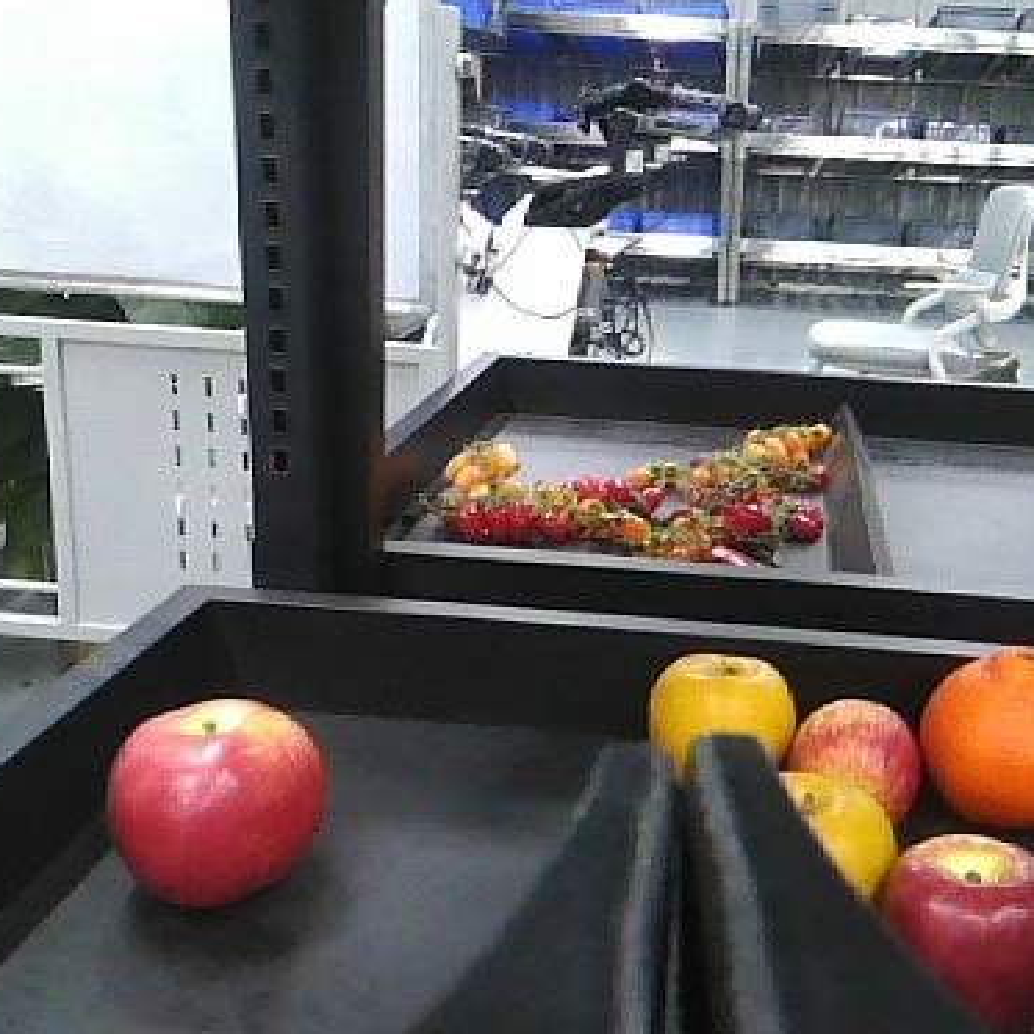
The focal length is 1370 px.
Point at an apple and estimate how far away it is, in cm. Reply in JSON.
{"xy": [217, 780], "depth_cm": 59.5}
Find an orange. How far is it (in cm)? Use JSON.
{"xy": [1010, 738], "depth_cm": 71.7}
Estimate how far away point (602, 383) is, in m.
1.60
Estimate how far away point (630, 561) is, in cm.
91.7
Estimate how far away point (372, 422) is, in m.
0.87
